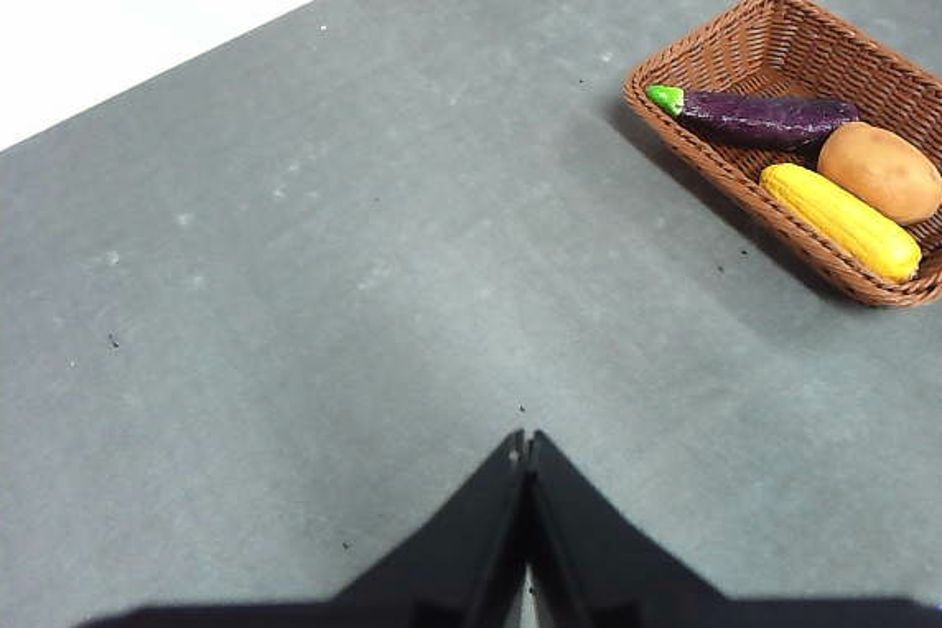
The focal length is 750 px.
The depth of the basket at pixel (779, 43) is 66.9 cm.
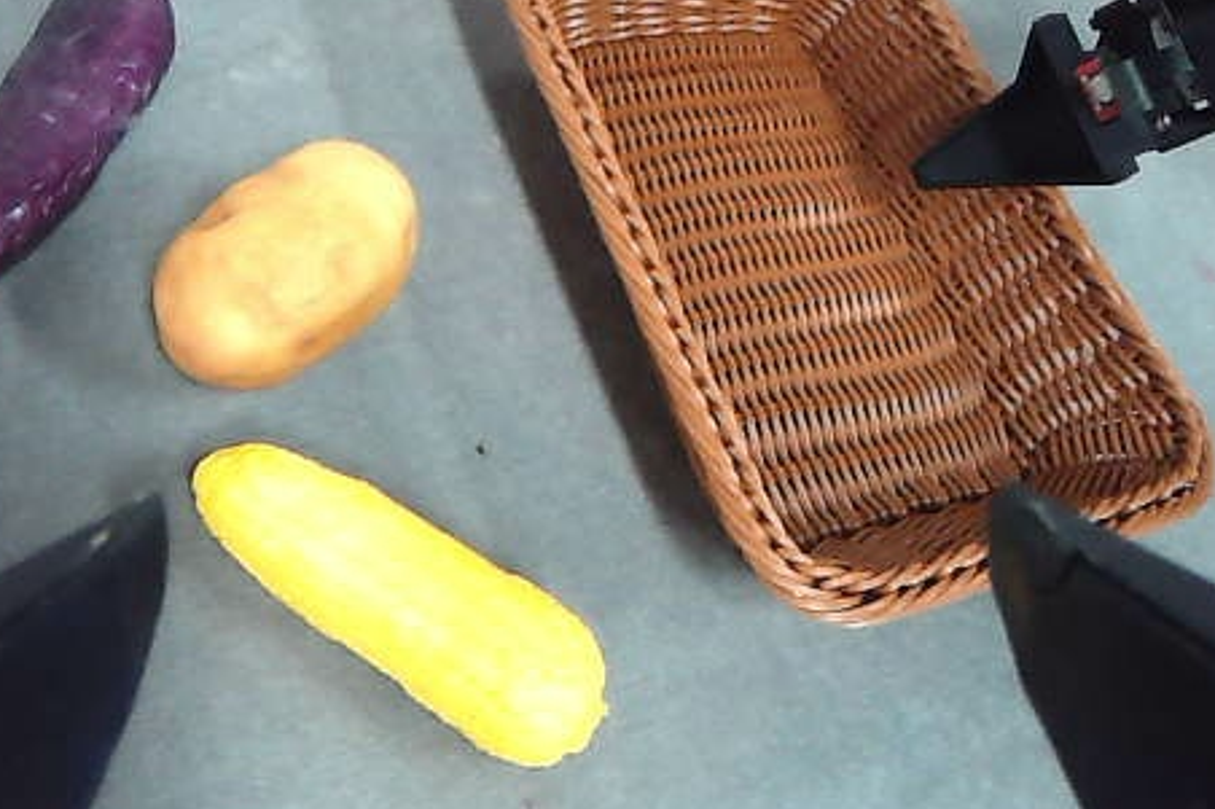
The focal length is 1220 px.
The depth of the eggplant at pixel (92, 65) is 40.2 cm.
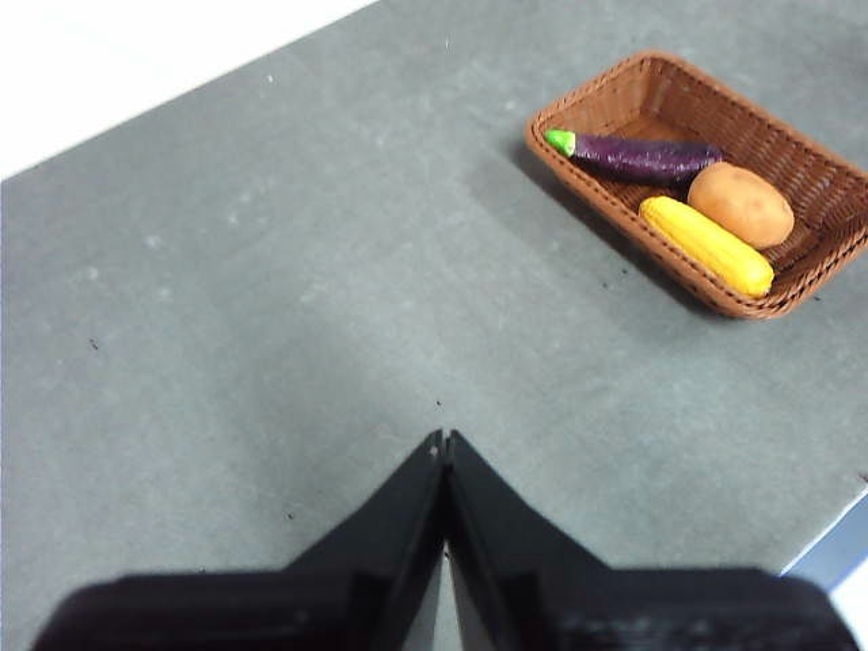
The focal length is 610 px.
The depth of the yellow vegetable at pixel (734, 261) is 50.2 cm.
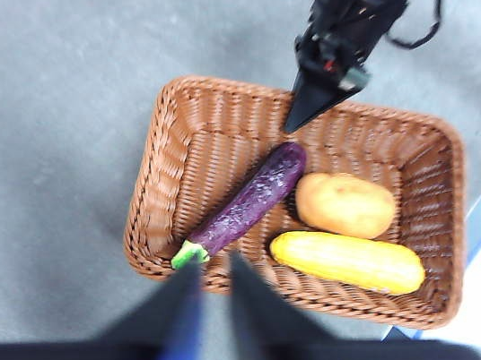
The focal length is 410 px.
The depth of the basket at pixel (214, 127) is 50.8 cm.
